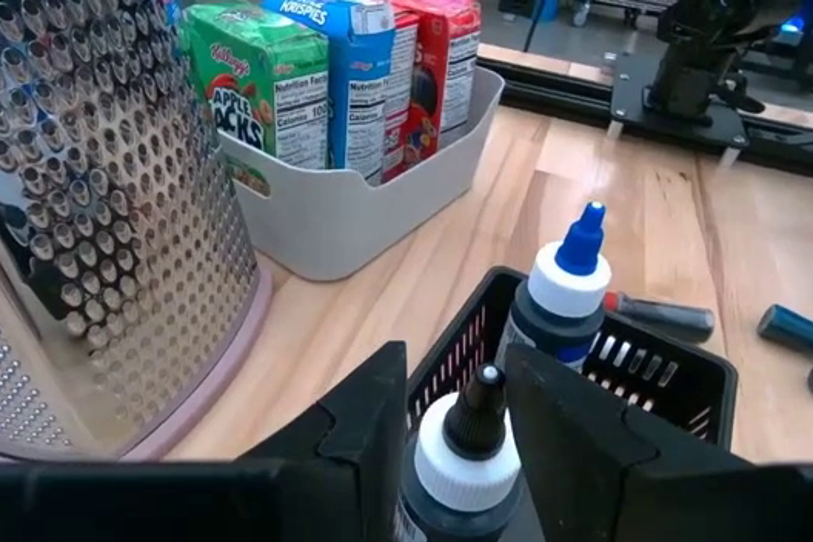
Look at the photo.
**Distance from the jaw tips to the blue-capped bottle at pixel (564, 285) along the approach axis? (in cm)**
Around 6.4 cm to go.

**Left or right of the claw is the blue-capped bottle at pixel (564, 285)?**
Right.

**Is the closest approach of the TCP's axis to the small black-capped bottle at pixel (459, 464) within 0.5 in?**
no

